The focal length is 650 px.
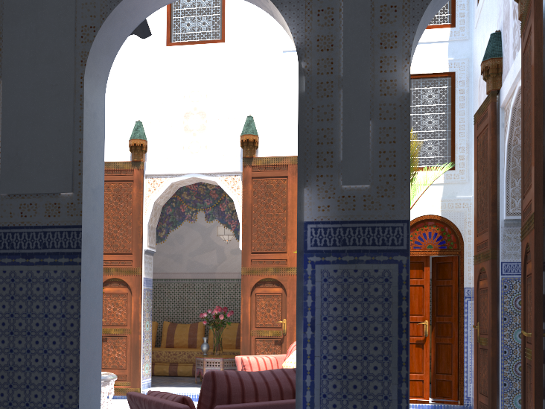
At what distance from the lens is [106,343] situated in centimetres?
677

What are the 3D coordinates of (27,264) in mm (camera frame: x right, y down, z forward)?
(-803, 195, 2132)

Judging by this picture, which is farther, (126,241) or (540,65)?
(126,241)

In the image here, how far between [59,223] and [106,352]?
4.97 meters

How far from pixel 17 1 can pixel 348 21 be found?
1102 millimetres

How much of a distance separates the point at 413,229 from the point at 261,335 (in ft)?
6.10

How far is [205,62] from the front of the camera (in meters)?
7.17

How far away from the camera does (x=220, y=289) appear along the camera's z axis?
358 inches

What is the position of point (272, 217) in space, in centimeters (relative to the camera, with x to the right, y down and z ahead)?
(0, 14, 670)

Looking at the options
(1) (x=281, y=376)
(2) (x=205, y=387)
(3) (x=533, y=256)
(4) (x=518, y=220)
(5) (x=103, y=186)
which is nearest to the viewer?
(5) (x=103, y=186)

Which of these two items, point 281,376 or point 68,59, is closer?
point 68,59

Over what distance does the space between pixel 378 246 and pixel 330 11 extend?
28.8 inches

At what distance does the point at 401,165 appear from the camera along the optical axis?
1968 millimetres

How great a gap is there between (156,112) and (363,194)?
550 centimetres

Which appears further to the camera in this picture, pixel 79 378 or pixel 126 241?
pixel 126 241

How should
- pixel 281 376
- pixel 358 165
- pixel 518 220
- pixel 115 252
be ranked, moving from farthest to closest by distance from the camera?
1. pixel 115 252
2. pixel 518 220
3. pixel 281 376
4. pixel 358 165

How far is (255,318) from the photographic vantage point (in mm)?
6564

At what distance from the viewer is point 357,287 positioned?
1929 millimetres

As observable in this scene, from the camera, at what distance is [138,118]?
7.21 metres

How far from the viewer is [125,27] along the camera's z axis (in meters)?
2.15

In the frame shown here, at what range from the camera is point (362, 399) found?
187cm

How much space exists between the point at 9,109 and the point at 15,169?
0.67ft

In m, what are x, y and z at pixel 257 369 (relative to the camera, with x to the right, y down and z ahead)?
(-0.13, 1.40, 5.46)
